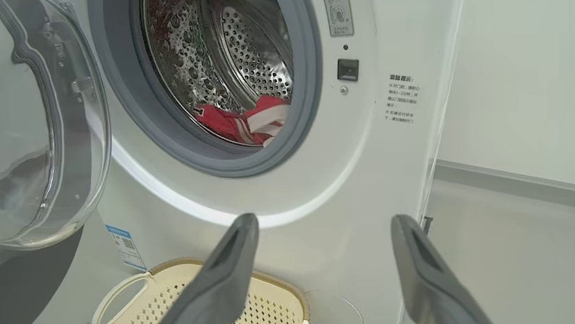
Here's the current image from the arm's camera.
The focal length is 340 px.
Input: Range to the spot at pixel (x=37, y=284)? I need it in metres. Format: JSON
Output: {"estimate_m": 0.353}
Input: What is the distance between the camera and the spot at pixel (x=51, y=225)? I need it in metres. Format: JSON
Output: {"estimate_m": 0.313}
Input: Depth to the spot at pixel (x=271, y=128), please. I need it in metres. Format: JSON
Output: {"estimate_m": 0.502}
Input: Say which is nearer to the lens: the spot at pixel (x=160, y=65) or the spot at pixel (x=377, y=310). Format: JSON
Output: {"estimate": "spot at pixel (x=377, y=310)"}
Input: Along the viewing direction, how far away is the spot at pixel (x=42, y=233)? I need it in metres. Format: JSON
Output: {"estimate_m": 0.305}
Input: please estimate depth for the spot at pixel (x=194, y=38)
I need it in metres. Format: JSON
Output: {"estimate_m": 0.695}
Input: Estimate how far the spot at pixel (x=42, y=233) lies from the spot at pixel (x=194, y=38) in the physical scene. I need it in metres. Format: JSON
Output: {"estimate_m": 0.493}
